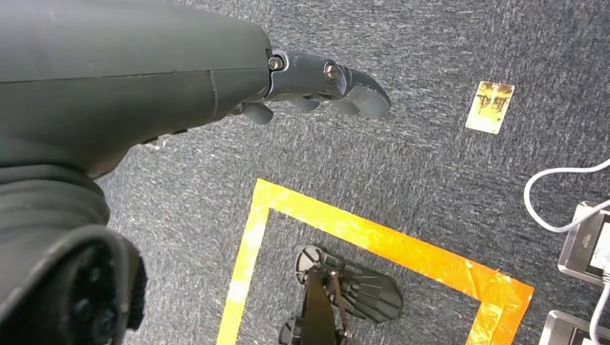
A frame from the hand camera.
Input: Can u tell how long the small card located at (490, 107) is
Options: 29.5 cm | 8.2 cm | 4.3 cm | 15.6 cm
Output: 8.2 cm
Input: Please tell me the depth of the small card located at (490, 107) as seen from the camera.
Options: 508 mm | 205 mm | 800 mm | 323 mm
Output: 508 mm
